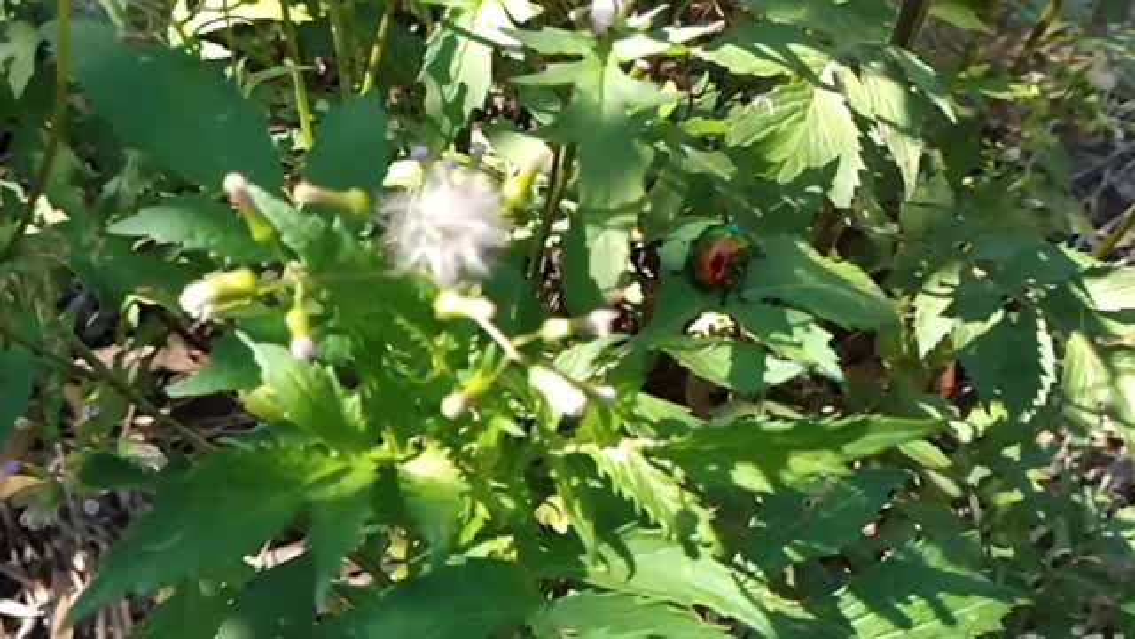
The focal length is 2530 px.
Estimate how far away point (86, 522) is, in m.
0.74
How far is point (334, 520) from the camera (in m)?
0.47
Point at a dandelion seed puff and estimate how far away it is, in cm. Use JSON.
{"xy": [447, 224], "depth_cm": 45.7}
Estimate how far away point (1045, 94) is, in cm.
73.3
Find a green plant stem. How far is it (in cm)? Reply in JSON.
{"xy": [552, 205], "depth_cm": 60.3}
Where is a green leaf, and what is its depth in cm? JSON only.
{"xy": [213, 519], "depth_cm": 47.3}
